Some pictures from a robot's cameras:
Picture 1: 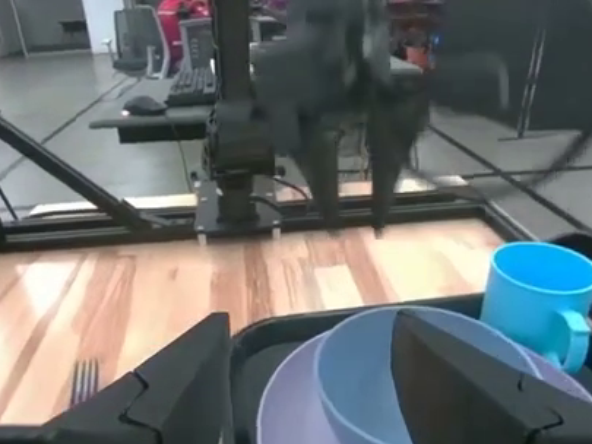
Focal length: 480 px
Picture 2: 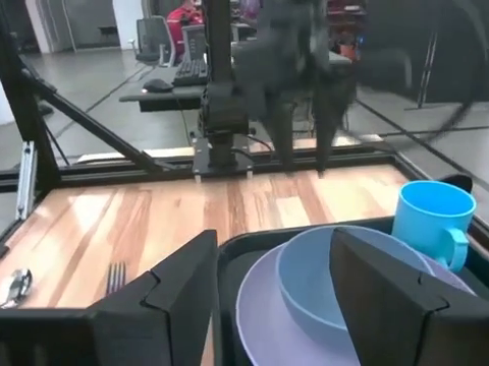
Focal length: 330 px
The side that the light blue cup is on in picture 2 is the right.
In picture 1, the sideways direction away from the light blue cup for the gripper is left.
